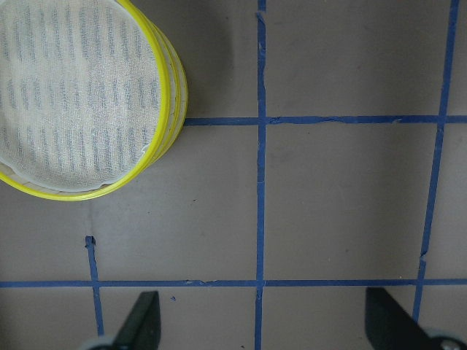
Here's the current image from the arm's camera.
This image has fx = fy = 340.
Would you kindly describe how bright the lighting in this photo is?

Fairly dim

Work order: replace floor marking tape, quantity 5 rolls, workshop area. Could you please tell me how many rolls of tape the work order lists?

5 rolls

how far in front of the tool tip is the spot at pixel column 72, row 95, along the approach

213 millimetres

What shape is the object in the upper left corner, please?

It looks round, with a curved edge.

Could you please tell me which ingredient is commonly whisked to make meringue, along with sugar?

Egg whites

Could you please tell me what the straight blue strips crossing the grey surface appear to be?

Lines of blue tape

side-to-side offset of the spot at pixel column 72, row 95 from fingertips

185 millimetres to the left

